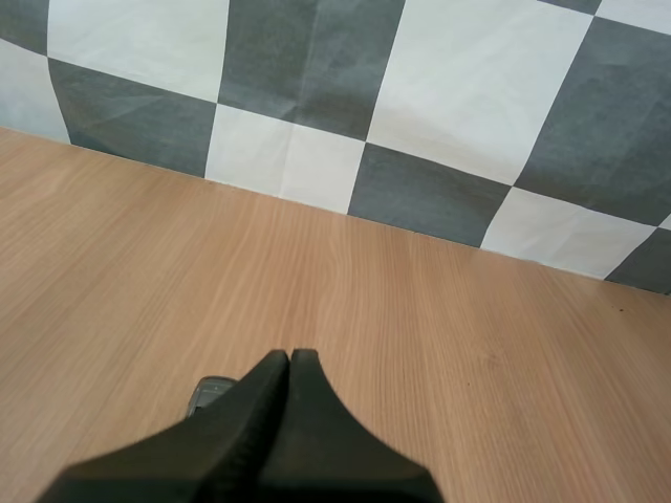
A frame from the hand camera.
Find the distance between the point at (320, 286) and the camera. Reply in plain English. The camera is 13.4 in from the point at (320, 286).
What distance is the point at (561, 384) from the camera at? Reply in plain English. It's 12.6 in away.
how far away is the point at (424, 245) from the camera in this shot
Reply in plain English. It's about 17.2 in away.
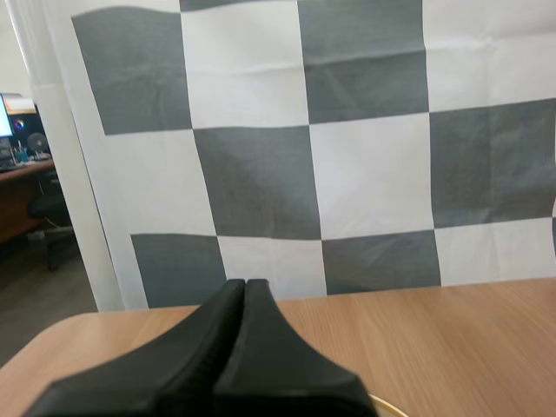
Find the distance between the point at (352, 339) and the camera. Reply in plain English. The camera is 14.9 in from the point at (352, 339).
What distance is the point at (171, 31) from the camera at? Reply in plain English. It's 17.3 in away.
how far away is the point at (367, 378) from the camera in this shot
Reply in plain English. It's about 12.7 in away.
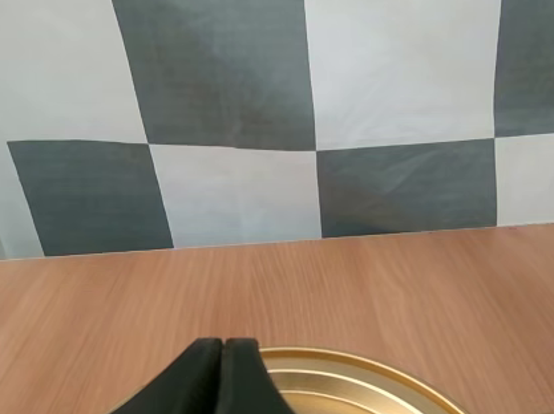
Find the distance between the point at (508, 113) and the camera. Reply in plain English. The camera is 17.4 in from the point at (508, 113).
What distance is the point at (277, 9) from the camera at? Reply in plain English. It's 16.7 in away.
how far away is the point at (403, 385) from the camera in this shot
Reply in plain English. It's about 8.3 in away.
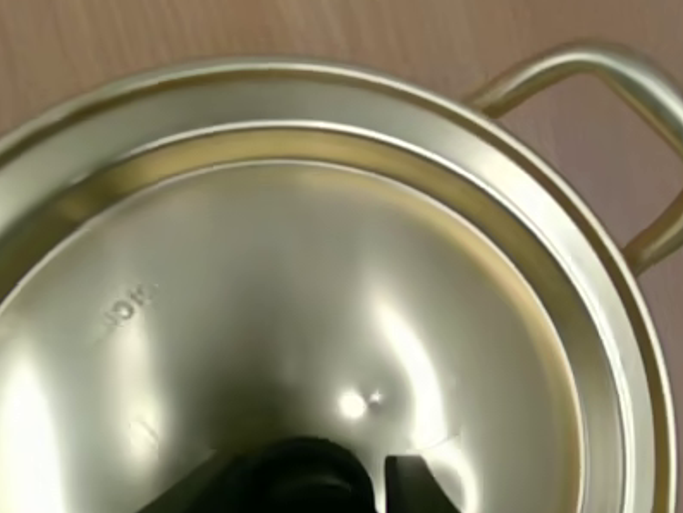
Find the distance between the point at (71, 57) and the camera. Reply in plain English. The camera is 7.4 in from the point at (71, 57).
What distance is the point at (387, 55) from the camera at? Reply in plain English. It's 8.1 in away.
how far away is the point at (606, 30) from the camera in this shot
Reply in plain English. It's about 8.8 in away.
